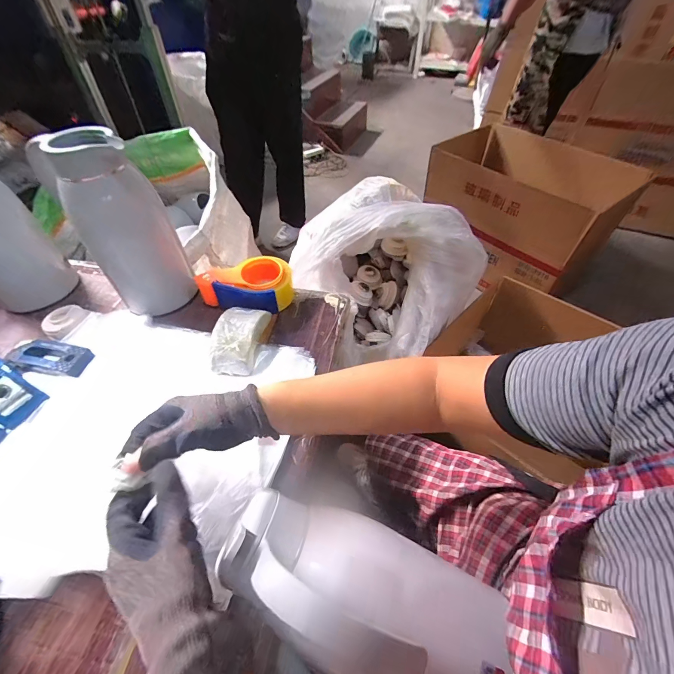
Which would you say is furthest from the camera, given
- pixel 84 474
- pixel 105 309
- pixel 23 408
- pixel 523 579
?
pixel 105 309

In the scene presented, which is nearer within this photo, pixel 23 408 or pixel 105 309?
pixel 23 408

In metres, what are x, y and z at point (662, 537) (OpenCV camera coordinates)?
(0.182, 0.112, 0.186)

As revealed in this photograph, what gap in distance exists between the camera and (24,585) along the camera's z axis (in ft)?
1.11

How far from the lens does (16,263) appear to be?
594mm

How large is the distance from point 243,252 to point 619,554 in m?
0.92

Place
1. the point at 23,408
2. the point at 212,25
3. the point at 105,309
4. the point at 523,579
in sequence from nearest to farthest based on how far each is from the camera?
the point at 523,579 < the point at 23,408 < the point at 105,309 < the point at 212,25

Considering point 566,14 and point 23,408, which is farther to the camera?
point 566,14

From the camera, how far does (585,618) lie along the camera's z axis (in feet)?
0.73

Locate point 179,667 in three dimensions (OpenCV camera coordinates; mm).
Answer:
(-101, 212, 212)

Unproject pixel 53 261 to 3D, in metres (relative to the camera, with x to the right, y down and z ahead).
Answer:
(-0.553, -0.146, 0.646)

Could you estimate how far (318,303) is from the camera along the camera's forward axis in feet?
2.07

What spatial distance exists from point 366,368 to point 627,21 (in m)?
1.80

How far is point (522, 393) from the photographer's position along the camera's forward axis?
10.79 inches

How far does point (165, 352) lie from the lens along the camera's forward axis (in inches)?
21.92

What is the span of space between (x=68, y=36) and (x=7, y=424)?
2285 mm

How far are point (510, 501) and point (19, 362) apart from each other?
0.77 meters

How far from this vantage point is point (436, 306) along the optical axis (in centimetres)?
74.7

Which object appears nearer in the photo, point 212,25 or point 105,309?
point 105,309

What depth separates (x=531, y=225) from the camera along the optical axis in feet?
4.34

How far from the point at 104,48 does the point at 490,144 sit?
227.6cm

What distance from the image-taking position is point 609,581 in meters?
0.21

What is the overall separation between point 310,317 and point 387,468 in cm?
32.4
